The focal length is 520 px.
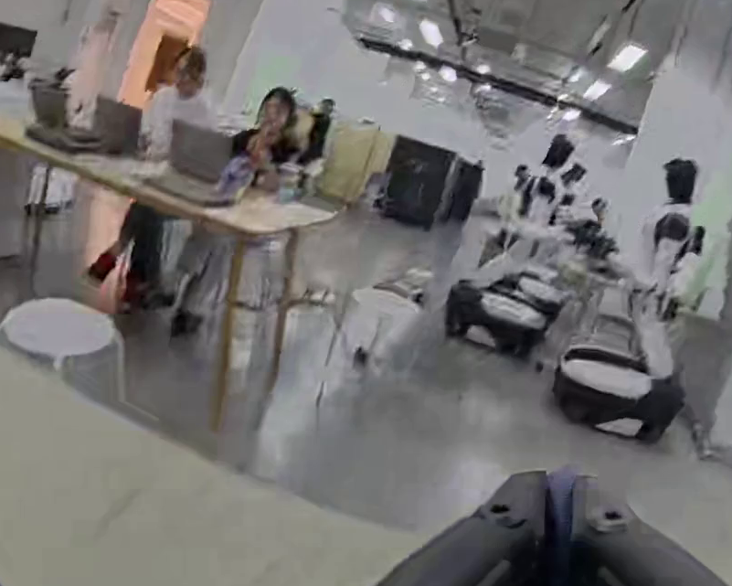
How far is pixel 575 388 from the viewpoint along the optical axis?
8.339ft

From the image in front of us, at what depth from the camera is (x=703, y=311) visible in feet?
9.024

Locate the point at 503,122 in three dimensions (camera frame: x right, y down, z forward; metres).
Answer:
(2.149, -2.792, 8.007)

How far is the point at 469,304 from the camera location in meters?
3.428

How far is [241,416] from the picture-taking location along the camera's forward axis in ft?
6.746

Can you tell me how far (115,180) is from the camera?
1.716m

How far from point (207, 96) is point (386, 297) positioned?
4.836ft

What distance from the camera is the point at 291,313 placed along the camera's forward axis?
10.814 feet

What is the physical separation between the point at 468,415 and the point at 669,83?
448.2 centimetres

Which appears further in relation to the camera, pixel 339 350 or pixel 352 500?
pixel 339 350

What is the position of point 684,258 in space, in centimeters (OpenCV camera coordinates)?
(164.9, -17.2, 234.9)

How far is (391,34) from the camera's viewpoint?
839.9cm

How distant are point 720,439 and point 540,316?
4.869 ft

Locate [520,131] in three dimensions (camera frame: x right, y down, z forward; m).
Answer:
(2.416, -2.653, 7.943)

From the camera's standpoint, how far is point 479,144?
26.116ft

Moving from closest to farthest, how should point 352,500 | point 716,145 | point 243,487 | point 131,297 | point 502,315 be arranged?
point 243,487 < point 352,500 < point 131,297 < point 502,315 < point 716,145

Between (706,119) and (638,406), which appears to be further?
(706,119)

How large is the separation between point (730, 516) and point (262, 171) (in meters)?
2.584

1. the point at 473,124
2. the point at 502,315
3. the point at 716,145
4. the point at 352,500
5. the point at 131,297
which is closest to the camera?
the point at 352,500

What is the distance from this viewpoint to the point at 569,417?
2.595 metres

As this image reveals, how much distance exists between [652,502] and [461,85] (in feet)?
24.945

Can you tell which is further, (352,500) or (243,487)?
(352,500)

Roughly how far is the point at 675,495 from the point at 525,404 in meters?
0.972
